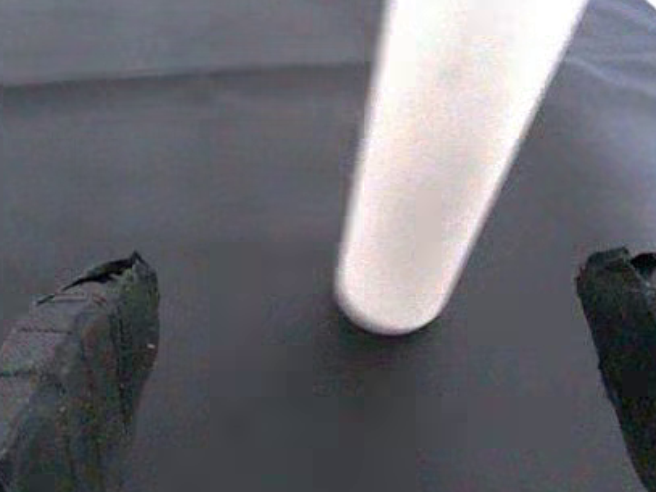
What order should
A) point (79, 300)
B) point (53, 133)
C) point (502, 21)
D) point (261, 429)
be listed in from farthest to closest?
1. point (53, 133)
2. point (261, 429)
3. point (502, 21)
4. point (79, 300)

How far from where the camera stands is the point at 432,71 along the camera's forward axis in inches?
6.05

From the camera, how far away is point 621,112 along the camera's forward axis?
347 mm

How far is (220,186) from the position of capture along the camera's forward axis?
0.269 metres

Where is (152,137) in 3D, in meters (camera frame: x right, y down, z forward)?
(-0.078, -0.048, 0.284)

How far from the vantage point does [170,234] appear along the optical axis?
0.814 feet

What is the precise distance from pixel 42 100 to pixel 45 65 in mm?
27

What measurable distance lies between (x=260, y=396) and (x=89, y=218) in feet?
0.332

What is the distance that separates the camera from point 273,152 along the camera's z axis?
0.286 metres

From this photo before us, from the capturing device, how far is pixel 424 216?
0.186 m

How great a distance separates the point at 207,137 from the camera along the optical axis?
288mm

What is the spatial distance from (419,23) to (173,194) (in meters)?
0.145

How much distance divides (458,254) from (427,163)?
0.039 meters

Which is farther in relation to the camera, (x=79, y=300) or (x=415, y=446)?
(x=415, y=446)

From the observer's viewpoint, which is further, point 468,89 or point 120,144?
point 120,144

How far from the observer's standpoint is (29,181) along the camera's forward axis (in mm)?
259

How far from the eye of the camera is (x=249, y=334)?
22.2cm

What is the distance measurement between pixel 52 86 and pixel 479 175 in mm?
219

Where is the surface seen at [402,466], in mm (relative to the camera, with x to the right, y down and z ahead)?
(22, 66, 199)

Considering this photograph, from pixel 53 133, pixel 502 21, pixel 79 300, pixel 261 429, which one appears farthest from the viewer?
pixel 53 133

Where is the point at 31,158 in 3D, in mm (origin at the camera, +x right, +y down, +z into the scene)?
(-125, -37, 268)

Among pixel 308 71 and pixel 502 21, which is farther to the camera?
pixel 308 71
